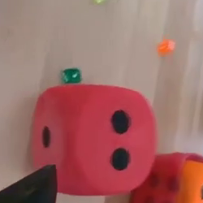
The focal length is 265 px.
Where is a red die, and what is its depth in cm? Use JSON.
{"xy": [92, 139], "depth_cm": 17.8}
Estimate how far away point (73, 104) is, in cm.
17.8
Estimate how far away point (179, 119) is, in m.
0.350
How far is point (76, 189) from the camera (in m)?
0.180
